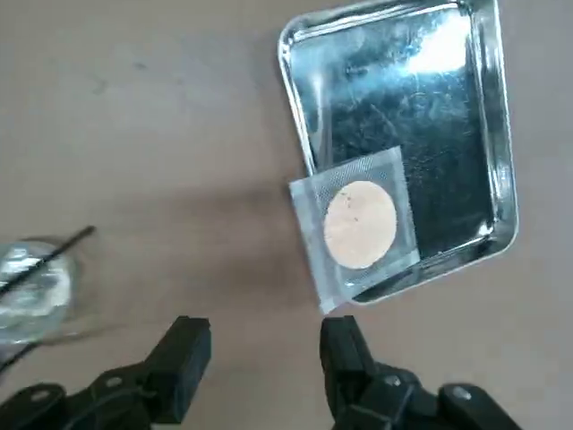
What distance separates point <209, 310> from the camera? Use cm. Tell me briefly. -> The picture puts point <209, 310> at a depth of 33.0 cm.
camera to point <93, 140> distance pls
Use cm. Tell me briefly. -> The distance between the lens and point <93, 140> is 27.9 cm.
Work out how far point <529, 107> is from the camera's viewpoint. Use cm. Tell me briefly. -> Point <529, 107> appears at a camera distance of 36.0 cm.
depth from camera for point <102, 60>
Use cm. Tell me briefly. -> The camera sees point <102, 60> at a depth of 26.9 cm.
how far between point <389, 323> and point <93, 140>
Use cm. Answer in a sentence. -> Measured point to point, point <389, 323> and point <93, 140> are 33.8 cm apart.
